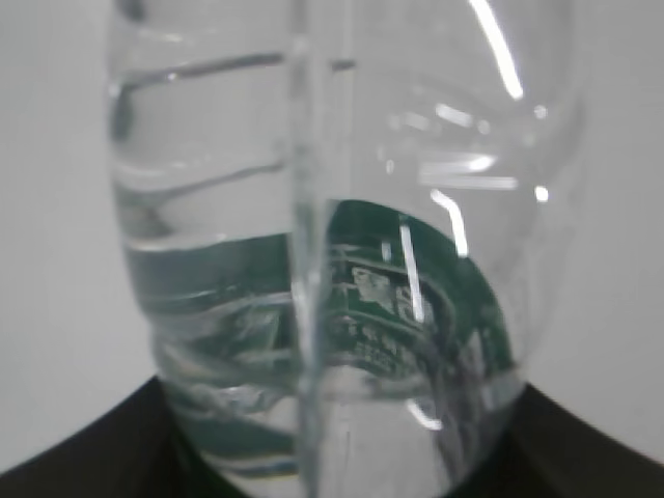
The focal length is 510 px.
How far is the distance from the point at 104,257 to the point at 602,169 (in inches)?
12.36

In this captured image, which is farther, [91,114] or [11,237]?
[91,114]

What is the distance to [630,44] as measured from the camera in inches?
11.04

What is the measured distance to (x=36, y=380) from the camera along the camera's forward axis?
0.28 meters

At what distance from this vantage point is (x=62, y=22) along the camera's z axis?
29.2 cm

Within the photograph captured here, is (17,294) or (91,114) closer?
(17,294)

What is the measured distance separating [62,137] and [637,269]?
0.33 m

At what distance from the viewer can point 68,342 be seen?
1.006ft

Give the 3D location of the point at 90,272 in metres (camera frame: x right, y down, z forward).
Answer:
(-0.156, 0.027, 0.329)

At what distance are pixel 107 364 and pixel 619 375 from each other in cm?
32.0

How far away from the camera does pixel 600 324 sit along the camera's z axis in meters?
0.28

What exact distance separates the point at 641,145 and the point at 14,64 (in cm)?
32.6

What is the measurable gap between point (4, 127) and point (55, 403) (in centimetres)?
15.6

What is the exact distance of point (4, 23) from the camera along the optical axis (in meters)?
0.24

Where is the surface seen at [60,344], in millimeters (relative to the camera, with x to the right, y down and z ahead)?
(-159, 67, 298)

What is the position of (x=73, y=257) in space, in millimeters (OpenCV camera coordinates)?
(-157, 17, 309)

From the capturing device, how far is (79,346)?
318 mm

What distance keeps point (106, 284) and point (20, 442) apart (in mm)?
111

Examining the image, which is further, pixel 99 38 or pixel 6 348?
pixel 99 38

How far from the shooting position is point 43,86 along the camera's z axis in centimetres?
27.6

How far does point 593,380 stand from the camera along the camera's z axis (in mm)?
281
